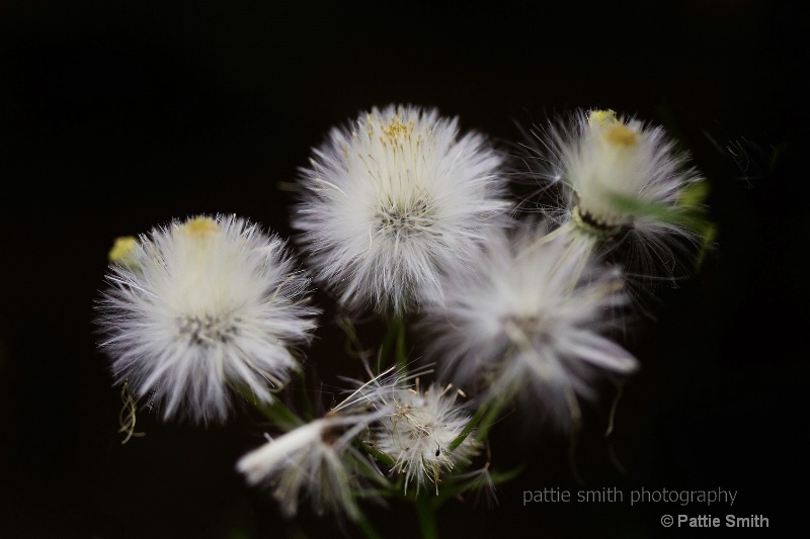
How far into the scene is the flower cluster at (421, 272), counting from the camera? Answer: 0.096m
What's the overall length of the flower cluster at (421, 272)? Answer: 0.060m
